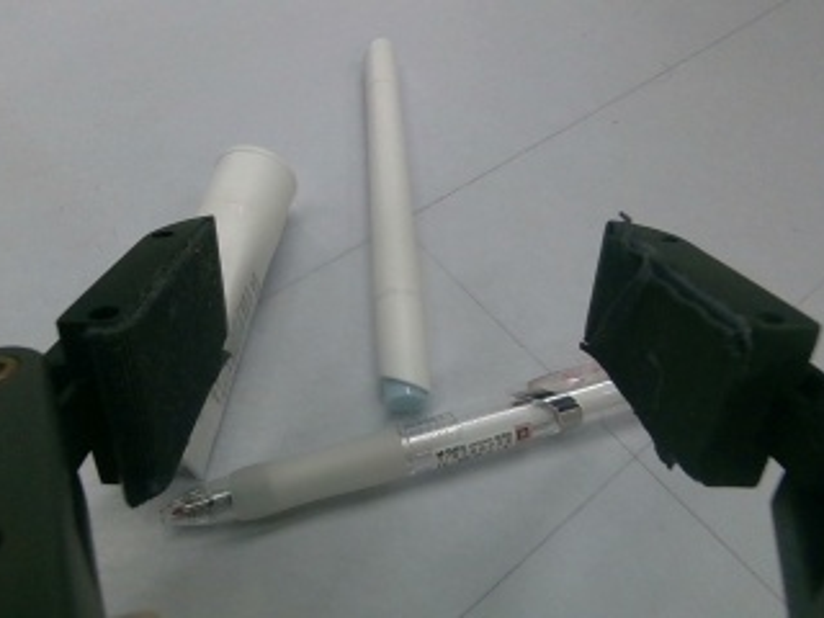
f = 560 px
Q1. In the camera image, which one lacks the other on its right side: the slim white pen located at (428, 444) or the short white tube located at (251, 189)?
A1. the slim white pen

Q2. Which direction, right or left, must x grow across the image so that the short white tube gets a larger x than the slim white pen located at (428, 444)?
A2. left

